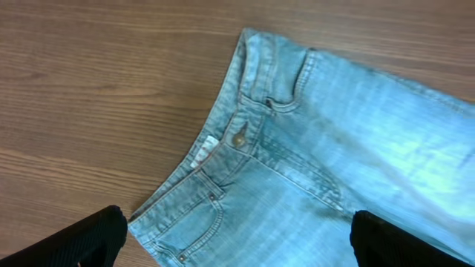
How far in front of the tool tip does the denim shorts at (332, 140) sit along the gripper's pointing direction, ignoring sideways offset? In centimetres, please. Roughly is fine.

22 centimetres

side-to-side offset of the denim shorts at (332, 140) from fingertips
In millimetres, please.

right 126 millimetres

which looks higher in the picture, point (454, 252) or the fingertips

the fingertips

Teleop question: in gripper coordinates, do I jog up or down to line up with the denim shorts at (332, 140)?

down

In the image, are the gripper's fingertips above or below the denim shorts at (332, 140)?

below

